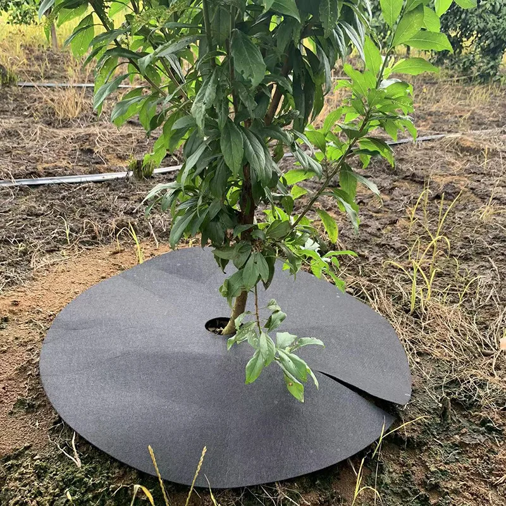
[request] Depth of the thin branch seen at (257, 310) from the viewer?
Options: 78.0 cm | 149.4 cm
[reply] 149.4 cm
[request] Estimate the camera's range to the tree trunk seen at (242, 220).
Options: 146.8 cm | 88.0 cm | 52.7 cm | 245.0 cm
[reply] 146.8 cm
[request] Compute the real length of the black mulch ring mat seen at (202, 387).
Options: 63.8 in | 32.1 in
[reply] 32.1 in
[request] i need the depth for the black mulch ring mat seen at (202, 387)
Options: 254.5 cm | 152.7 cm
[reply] 152.7 cm
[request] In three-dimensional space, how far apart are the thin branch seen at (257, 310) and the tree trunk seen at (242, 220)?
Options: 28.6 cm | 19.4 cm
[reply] 19.4 cm
